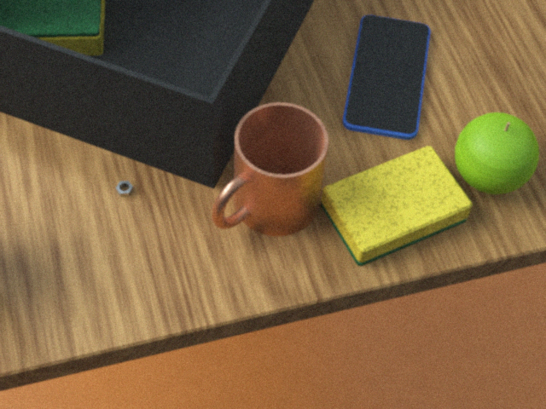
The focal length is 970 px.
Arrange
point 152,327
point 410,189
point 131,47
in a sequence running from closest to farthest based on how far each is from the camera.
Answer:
point 152,327
point 410,189
point 131,47

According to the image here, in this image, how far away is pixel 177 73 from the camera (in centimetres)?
92.6

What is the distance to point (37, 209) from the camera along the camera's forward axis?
0.840 metres

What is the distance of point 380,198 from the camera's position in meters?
0.828

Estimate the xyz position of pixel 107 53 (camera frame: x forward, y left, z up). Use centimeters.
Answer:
(93.7, 16.0, 14.7)

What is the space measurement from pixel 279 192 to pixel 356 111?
16.4cm

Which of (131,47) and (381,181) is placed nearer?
(381,181)

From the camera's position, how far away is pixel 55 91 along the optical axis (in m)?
0.832

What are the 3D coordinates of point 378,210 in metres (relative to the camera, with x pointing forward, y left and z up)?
(0.821, -0.089, -0.005)

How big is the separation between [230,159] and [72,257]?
16.8cm

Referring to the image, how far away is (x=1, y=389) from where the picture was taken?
2.545 ft

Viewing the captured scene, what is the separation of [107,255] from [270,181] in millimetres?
159

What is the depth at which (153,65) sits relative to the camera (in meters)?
0.931

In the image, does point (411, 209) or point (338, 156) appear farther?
point (338, 156)

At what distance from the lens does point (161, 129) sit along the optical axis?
81.5cm

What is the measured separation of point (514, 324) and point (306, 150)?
3.746 feet

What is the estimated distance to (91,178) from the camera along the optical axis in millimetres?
860
